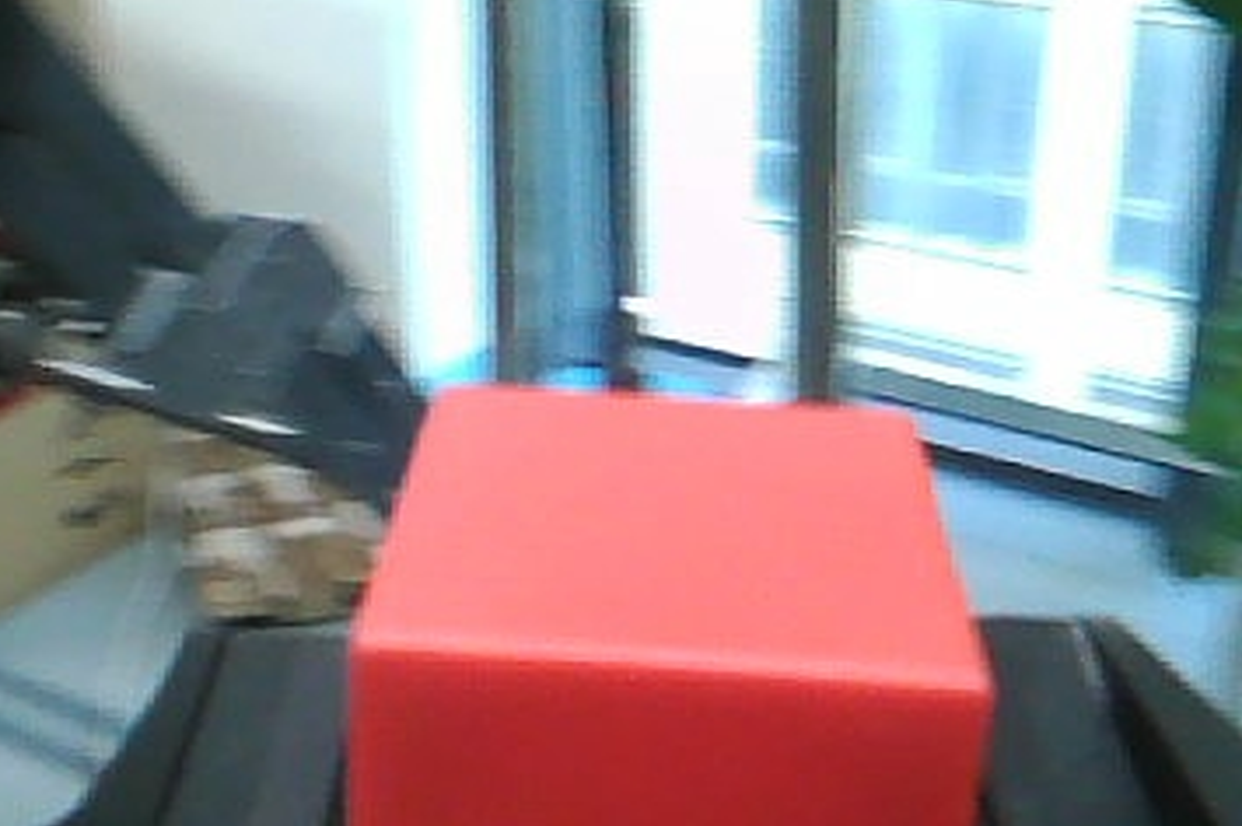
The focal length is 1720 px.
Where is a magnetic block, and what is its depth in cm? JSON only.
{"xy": [673, 694], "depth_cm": 8.5}
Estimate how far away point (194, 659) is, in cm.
10.9
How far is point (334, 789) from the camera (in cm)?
10.3
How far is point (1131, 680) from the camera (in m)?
0.100
